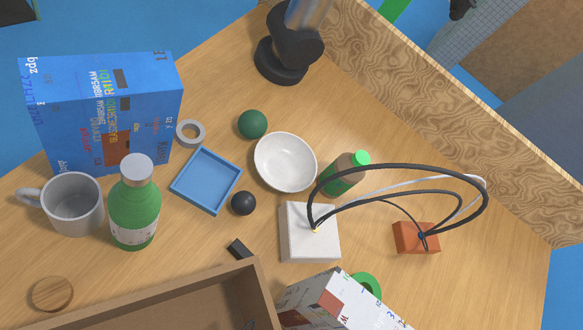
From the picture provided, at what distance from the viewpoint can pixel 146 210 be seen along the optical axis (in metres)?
0.408

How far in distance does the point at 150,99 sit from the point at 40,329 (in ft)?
0.868

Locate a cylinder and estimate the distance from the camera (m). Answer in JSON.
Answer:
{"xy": [52, 294], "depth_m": 0.445}

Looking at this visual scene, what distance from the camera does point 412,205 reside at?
0.776 metres

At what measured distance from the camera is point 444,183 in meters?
0.844

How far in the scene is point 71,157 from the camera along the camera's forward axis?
1.550 feet

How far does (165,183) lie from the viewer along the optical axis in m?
0.590

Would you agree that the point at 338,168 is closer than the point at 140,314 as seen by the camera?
No

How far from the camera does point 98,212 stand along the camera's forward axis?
1.571 feet

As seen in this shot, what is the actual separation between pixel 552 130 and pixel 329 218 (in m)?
1.347

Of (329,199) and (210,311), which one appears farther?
(329,199)

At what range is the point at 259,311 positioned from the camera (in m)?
0.474

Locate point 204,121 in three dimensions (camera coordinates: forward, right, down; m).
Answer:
(0.669, -0.162, -0.082)

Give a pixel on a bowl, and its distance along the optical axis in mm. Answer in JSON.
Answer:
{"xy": [285, 162], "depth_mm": 694}

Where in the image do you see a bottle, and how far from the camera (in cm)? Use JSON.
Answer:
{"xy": [134, 204], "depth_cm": 39.1}

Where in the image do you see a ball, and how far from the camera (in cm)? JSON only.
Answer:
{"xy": [243, 203], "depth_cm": 58.3}

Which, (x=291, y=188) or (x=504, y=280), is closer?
(x=291, y=188)

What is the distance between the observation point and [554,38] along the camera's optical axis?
2.195m

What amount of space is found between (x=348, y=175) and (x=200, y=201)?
0.257 m

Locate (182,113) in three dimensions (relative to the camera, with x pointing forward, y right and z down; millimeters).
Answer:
(659, -200, -94)

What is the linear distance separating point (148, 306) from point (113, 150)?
223mm
